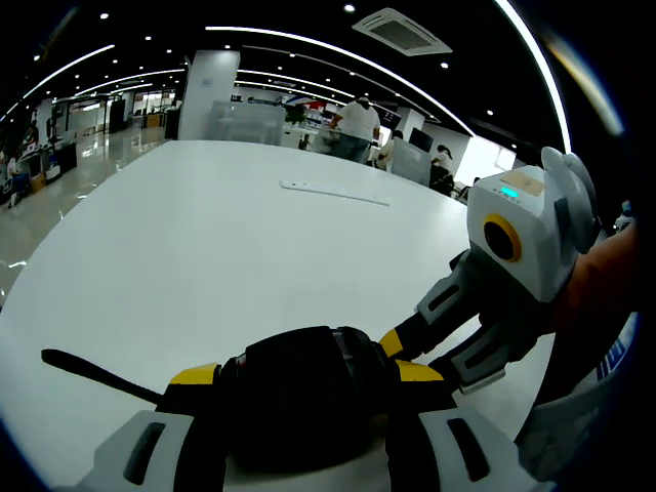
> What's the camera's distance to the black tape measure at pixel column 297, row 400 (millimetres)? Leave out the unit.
67
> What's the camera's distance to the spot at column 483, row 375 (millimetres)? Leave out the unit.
86
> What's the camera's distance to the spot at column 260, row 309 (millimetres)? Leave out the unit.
186
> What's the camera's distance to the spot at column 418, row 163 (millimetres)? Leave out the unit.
1586
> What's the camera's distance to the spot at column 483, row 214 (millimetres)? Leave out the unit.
93
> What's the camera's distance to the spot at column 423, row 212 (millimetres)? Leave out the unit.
605
